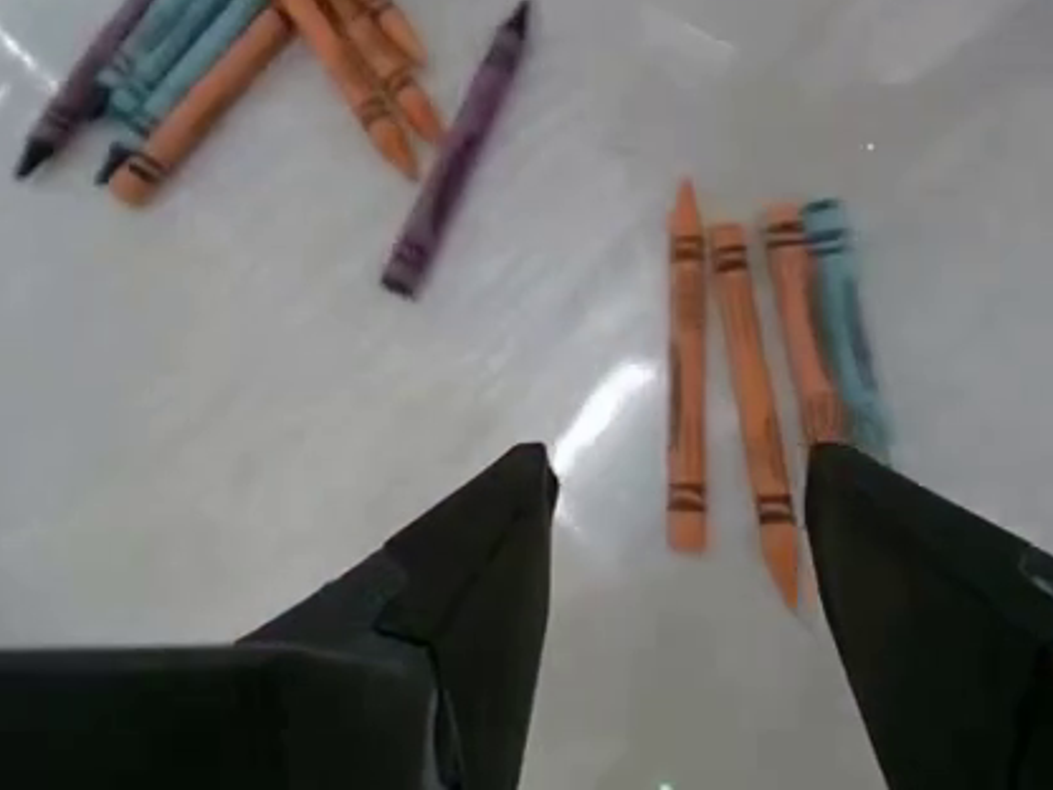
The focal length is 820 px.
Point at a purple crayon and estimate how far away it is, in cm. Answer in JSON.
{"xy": [489, 84], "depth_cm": 22.2}
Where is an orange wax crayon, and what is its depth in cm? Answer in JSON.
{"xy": [727, 236], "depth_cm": 20.2}
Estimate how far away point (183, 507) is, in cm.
20.2
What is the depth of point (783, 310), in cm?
19.2
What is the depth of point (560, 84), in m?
0.22
